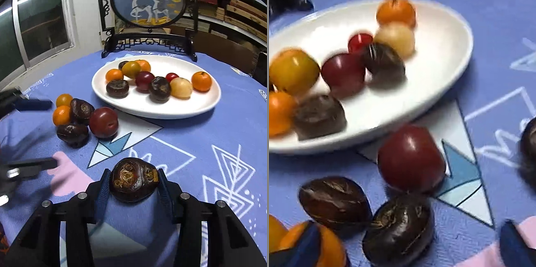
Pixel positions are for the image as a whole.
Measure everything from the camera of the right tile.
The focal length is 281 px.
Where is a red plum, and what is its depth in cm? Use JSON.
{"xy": [411, 158], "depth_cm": 15.2}
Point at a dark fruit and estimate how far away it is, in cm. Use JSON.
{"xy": [398, 238], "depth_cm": 12.2}
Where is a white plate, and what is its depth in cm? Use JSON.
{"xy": [440, 67], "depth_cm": 24.7}
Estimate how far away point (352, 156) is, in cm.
20.3
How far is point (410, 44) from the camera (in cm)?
25.6
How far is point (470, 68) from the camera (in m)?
0.253
